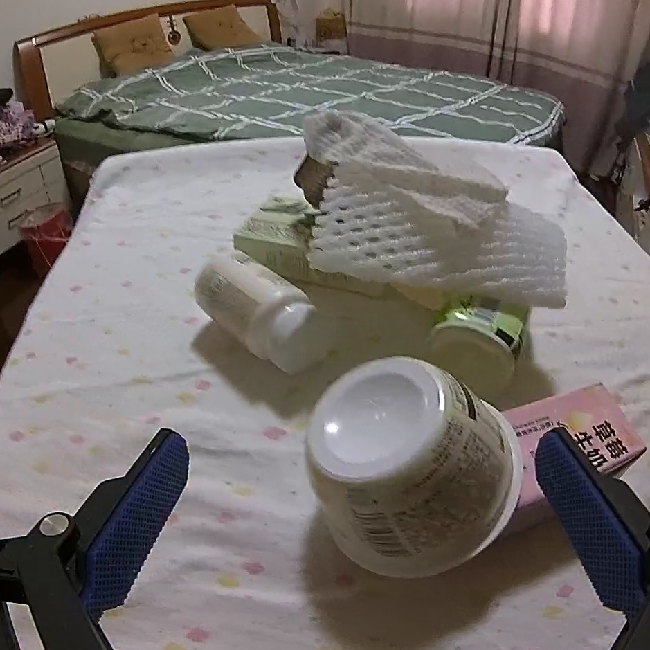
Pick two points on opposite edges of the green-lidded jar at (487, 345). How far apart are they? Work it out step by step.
True span ≈ 4.7 cm
Endpoints: (432, 327), (518, 356)
Span in the image = √((518 − 432)² + (356 − 327)²) = 91 px
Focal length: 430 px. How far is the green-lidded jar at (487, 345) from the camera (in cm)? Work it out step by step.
Distance from the camera = focal length × true span ÷ span in the image = 430 × 4.7 ÷ 91 = 22.2 cm
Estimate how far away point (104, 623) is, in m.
0.130
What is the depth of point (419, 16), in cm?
261.6
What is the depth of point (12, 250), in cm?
149.2
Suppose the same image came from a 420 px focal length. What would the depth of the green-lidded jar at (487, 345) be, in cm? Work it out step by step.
Distance from the camera = focal length × true span ÷ span in the image = 420 × 4.7 ÷ 91 = 21.7 cm
